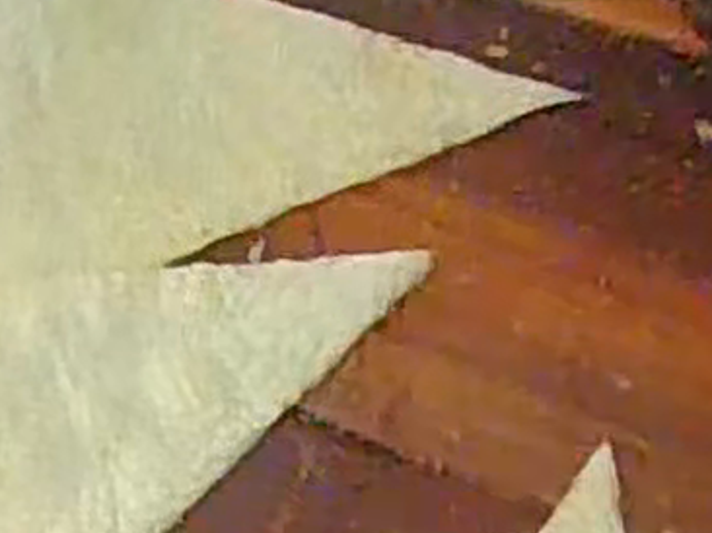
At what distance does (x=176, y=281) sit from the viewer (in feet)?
1.762

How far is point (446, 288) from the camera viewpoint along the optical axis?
0.544m

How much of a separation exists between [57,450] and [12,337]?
4.4cm

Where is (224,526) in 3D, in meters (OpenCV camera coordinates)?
(-0.045, 0.088, 0.507)

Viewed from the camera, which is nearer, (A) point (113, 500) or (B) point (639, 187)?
(A) point (113, 500)

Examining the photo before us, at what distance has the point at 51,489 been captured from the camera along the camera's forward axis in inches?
19.64

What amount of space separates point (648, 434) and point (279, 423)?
0.128 m

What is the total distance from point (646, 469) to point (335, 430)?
108 mm

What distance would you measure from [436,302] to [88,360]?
0.415 feet

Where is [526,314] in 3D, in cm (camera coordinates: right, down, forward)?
(6.2, 1.7, 54.2)

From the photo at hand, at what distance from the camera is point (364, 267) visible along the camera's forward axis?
54.1 centimetres

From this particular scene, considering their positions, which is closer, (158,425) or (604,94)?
(158,425)

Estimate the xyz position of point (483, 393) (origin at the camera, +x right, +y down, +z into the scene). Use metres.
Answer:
(0.045, 0.045, 0.529)

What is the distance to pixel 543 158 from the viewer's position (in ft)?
1.871

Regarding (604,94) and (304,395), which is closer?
(304,395)

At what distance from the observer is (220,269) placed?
1.774ft

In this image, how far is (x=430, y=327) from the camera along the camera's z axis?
537 mm

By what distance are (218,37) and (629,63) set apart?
16.3cm

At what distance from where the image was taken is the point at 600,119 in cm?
57.7

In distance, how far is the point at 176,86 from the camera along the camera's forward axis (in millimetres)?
573

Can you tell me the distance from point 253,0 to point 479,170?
0.377 ft
